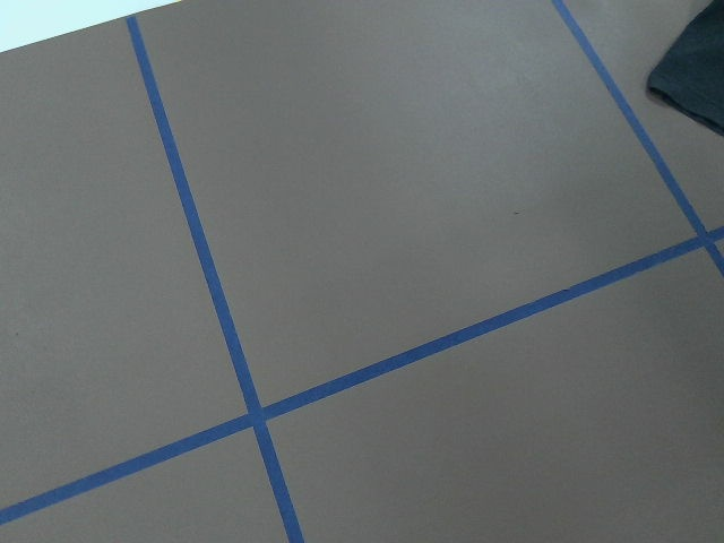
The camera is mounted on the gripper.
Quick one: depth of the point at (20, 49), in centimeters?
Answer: 49.0 cm.
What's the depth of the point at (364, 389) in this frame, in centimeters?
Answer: 40.5 cm.
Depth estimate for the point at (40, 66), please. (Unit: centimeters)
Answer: 48.5 cm.
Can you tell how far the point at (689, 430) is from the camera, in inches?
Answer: 15.8 in.
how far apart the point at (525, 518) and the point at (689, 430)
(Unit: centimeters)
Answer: 14.6 cm.
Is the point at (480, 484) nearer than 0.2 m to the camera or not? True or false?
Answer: False.
